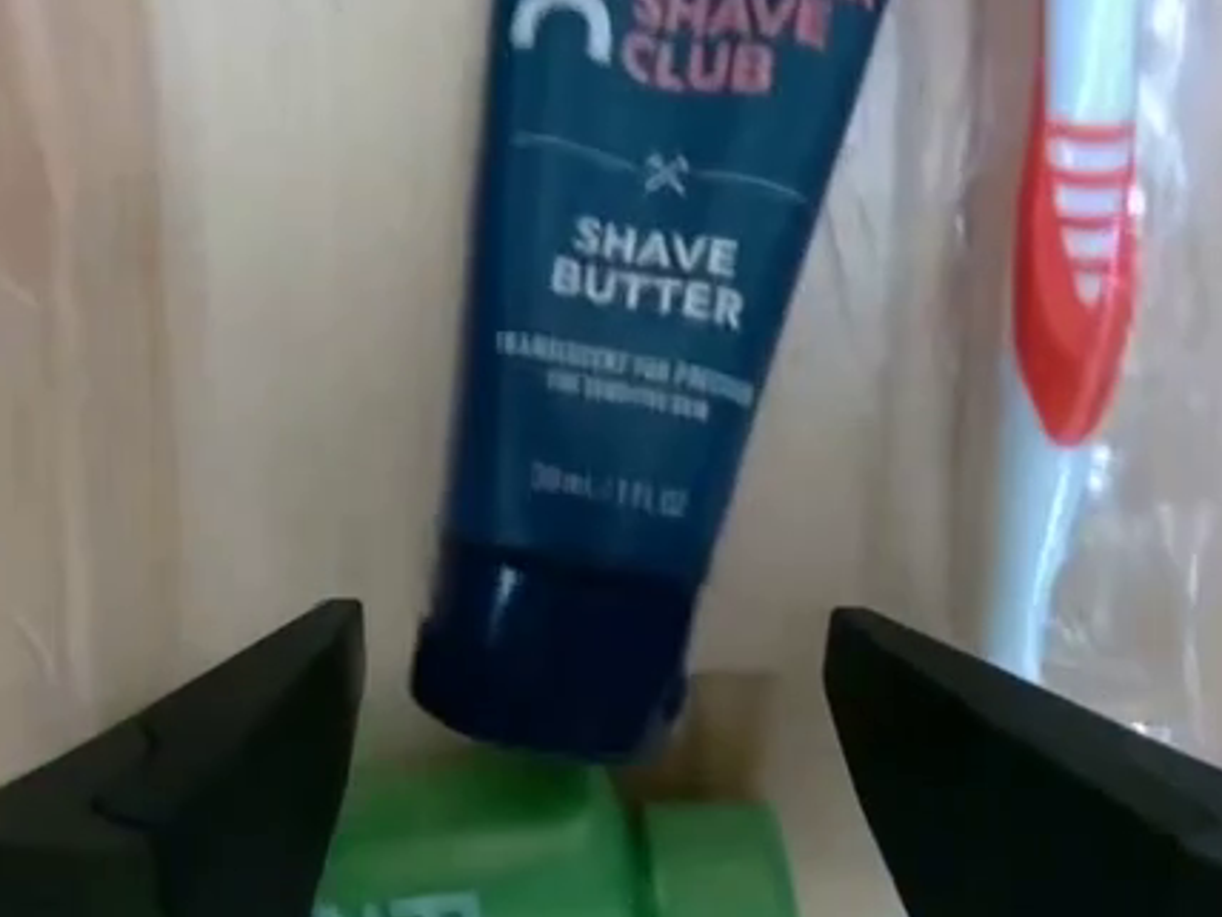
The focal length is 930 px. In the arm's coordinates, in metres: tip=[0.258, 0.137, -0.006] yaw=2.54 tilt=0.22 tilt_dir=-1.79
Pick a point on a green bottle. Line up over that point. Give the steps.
Green bottle: at (509, 881)
Spot straight below the gripper: (602, 641)
Gap right in the picture ≈ -0.010 m
Gap up in the picture ≈ -0.023 m
Picture right, in the arm's axes = (cos(yaw), sin(yaw)) = (cos(2.54), sin(2.54)) = (-0.824, 0.566)
Picture up, in the arm's axes = (-sin(yaw), cos(yaw)) = (-0.566, -0.824)
Move = gap right × picture right + gap up × picture up = -0.010 × (-0.824, 0.566) + (-0.023) × (-0.566, -0.824) = (0.021, 0.013) m
Target = tip + move = (0.258, 0.137) + (0.021, 0.013) = (0.279, 0.150) m
Length of the move = √(0.021² + 0.013²) = 0.025 m
Lined up already (within 0.02 m)? 0.025 ≥ 0.02, so no
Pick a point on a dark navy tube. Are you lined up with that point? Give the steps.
Dark navy tube: at (638, 281)
Spot straight below the gripper: (602, 641)
Gap right in the picture ≈ 0.003 m
Gap up in the picture ≈ 0.041 m
Picture right, in the arm's axes = (cos(yaw), sin(yaw)) = (cos(2.54), sin(2.54)) = (-0.824, 0.566)
Picture up, in the arm's axes = (-sin(yaw), cos(yaw)) = (-0.566, -0.824)
Move = gap right × picture right + gap up × picture up = 0.003 × (-0.824, 0.566) + 0.041 × (-0.566, -0.824) = (-0.026, -0.032) m
Target = tip + move = (0.258, 0.137) + (-0.026, -0.032) = (0.232, 0.105) m
Length of the move = √((-0.026)² + (-0.032)²) = 0.041 m
Lined up (within 0.02 m)? 0.041 ≥ 0.02, so no
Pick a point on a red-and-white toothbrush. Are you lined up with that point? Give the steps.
Red-and-white toothbrush: at (1074, 252)
Spot straight below the gripper: (602, 641)
Gap right in the picture ≈ 0.047 m
Gap up in the picture ≈ 0.044 m
Picture right, in the arm's axes = (cos(yaw), sin(yaw)) = (cos(2.54), sin(2.54)) = (-0.824, 0.566)
Picture up, in the arm's axes = (-sin(yaw), cos(yaw)) = (-0.566, -0.824)
Move = gap right × picture right + gap up × picture up = 0.047 × (-0.824, 0.566) + 0.044 × (-0.566, -0.824) = (-0.064, -0.010) m
Target = tip + move = (0.258, 0.137) + (-0.064, -0.010) = (0.194, 0.127) m
Length of the move = √((-0.064)² + (-0.010)²) = 0.065 m
Lined up (within 0.02 m)? 0.065 ≥ 0.02, so no
